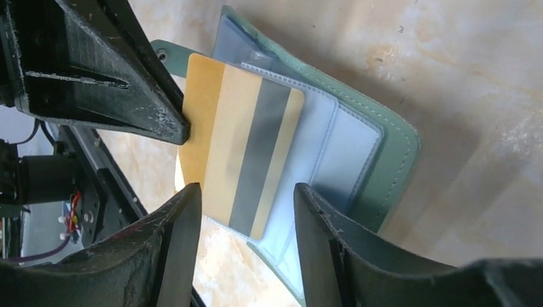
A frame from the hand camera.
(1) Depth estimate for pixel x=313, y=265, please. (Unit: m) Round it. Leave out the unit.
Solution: 0.10
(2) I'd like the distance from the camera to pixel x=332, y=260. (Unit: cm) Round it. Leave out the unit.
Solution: 8
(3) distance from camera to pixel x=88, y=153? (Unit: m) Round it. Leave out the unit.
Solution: 0.44
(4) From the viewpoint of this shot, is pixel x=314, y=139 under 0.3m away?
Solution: Yes
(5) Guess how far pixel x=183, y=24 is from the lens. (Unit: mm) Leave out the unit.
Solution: 271
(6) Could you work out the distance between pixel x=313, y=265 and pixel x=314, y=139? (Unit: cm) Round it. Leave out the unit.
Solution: 5
